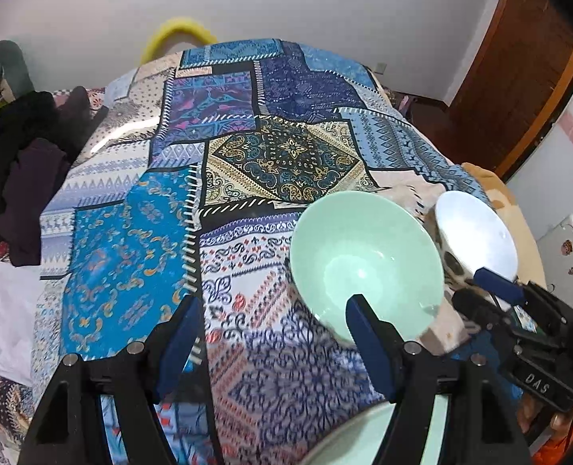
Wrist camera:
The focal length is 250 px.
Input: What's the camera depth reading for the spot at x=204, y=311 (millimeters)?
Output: That's 210 mm.
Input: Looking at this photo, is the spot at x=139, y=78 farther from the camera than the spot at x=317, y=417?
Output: Yes.
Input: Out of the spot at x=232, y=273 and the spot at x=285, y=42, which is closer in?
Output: The spot at x=232, y=273, by the look of it.
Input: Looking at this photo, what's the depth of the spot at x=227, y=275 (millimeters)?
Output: It's roughly 229 mm from the lens.
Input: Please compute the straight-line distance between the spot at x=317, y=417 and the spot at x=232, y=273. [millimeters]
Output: 152 mm or so.
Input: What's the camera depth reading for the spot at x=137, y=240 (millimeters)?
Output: 247 mm, roughly.
